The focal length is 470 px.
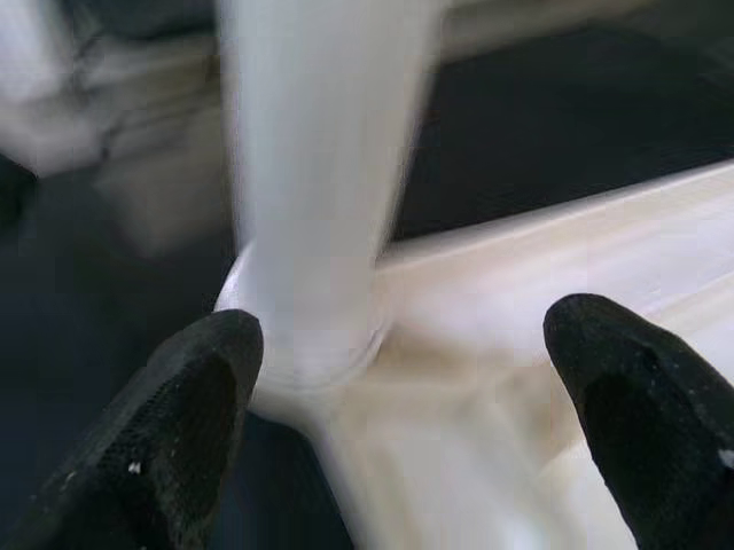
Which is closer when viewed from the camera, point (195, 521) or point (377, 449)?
point (195, 521)

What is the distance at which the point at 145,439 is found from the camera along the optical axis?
0.199ft

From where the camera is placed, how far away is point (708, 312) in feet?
0.701

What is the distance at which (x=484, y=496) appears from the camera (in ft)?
0.510

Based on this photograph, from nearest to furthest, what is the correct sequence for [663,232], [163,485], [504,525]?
[163,485]
[504,525]
[663,232]

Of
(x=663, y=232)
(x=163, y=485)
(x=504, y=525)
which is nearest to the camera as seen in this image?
(x=163, y=485)

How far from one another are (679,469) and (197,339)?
0.242 feet

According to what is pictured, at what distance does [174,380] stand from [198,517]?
0.021 metres

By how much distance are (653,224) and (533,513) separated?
170mm

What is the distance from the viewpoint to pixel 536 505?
0.512 ft

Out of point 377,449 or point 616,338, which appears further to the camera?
point 377,449

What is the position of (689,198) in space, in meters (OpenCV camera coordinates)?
(0.185, -0.041, 0.262)

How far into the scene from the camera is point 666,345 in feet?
0.242

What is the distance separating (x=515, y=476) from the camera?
16.1 cm

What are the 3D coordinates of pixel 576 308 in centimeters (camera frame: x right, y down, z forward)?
(4.2, 0.8, 9.2)

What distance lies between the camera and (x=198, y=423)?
0.234ft

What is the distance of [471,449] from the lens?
163mm

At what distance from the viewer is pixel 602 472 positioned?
0.082 meters

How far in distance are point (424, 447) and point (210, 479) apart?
0.104m

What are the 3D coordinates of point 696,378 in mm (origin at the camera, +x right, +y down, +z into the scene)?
(47, 15, 66)

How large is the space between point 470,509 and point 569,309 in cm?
9.3

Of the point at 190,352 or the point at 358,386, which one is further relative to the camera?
the point at 358,386

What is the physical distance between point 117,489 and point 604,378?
0.242 feet
